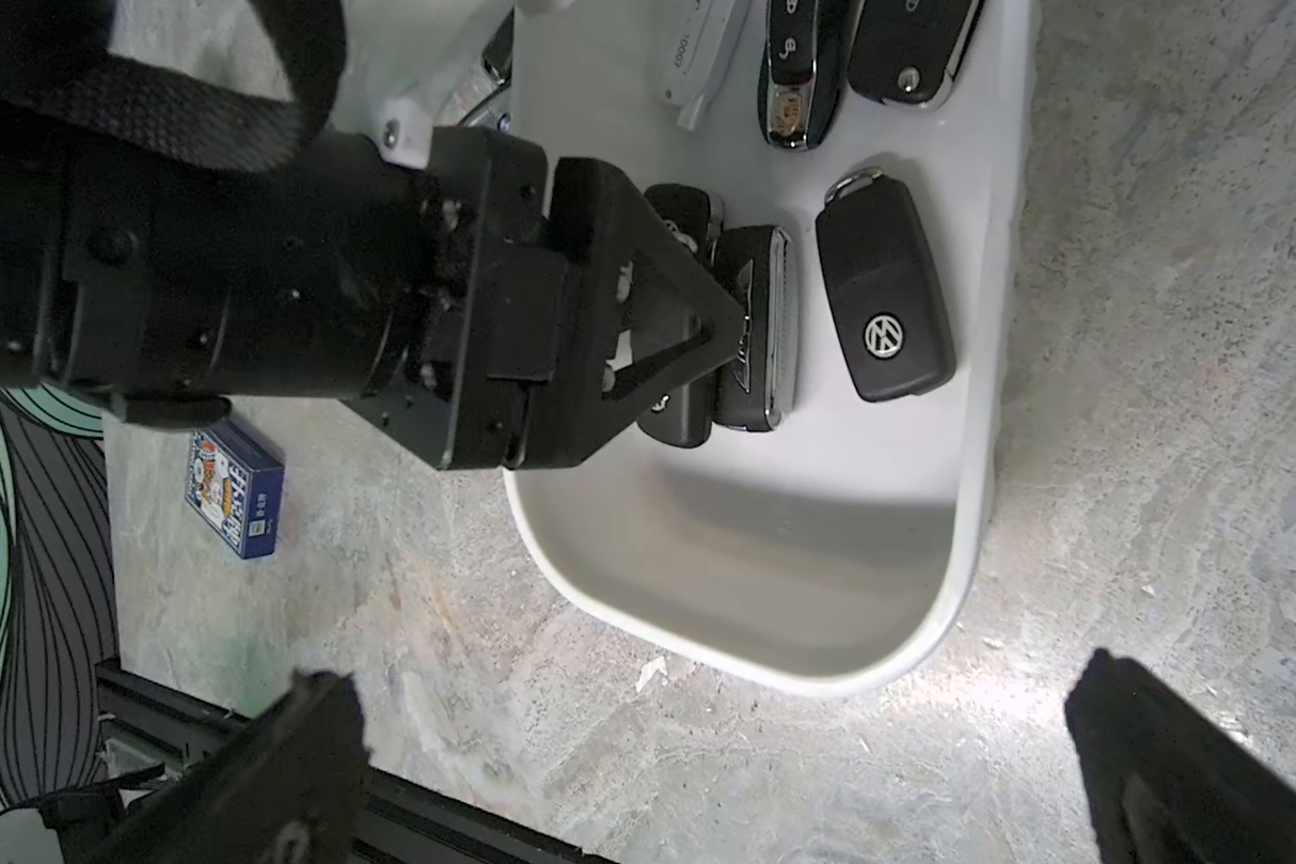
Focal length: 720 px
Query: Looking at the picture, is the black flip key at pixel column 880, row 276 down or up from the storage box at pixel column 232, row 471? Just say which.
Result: Up.
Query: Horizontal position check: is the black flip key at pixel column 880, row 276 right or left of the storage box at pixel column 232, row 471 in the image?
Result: Right.
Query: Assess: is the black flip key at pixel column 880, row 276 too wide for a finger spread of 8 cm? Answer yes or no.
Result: No.
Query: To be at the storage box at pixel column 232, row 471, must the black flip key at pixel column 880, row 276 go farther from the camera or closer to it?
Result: Farther.
